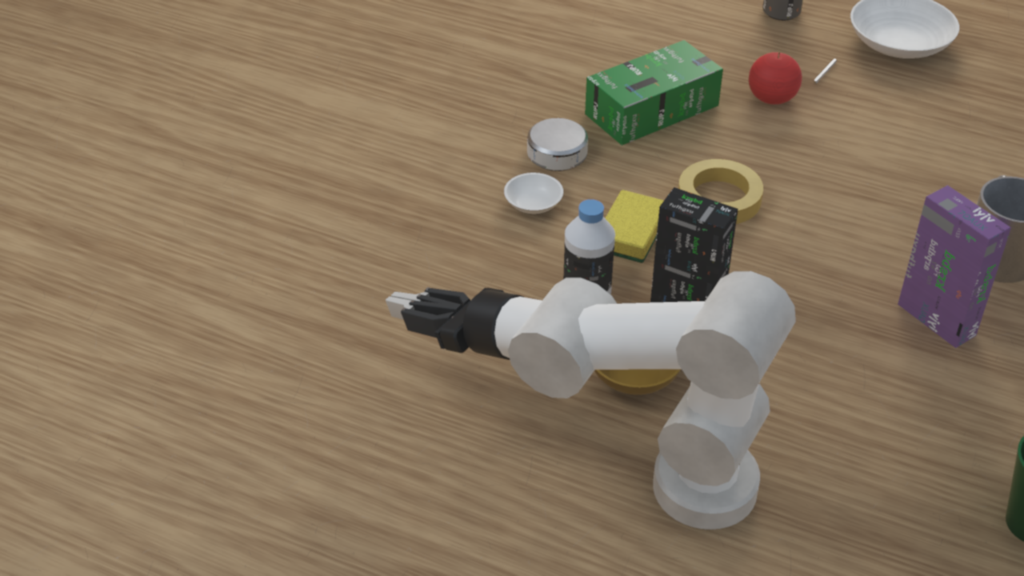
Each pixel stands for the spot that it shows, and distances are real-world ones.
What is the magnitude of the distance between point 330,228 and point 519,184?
0.264m

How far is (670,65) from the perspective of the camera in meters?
2.014

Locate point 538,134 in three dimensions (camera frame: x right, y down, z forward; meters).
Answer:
(0.038, -0.214, 1.943)

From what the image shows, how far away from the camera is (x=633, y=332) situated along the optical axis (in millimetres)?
1371

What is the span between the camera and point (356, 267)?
1.791m

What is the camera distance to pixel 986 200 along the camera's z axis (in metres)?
1.784

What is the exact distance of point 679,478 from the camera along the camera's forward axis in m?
1.492

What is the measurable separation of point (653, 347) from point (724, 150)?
0.682 m

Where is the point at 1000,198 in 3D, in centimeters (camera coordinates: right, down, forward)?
(63.0, -11.5, 179.1)

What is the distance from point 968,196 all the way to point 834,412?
46.9cm

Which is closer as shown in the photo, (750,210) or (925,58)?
(750,210)

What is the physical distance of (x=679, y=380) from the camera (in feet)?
5.399

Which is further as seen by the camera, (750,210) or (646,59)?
(646,59)

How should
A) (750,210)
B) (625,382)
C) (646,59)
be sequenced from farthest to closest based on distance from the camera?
1. (646,59)
2. (750,210)
3. (625,382)

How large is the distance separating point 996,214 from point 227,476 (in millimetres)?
978

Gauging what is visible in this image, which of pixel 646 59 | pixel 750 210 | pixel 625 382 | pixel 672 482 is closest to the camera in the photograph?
pixel 672 482

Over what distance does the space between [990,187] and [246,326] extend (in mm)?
954

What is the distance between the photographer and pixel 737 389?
1.332 meters

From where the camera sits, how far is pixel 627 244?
1.785 metres

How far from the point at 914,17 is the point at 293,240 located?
106.8 centimetres

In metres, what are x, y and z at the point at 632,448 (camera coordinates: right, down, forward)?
(0.136, 0.181, 1.568)

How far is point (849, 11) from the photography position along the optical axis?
2246mm

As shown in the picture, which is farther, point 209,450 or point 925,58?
point 925,58
